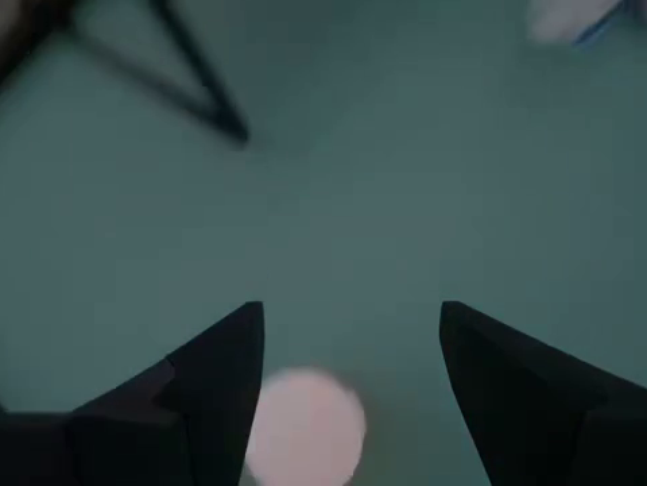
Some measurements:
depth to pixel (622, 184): 9.0 inches
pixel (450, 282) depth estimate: 8.9 inches
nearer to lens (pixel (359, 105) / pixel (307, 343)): Pixel (307, 343)
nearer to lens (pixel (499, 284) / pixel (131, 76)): Pixel (499, 284)
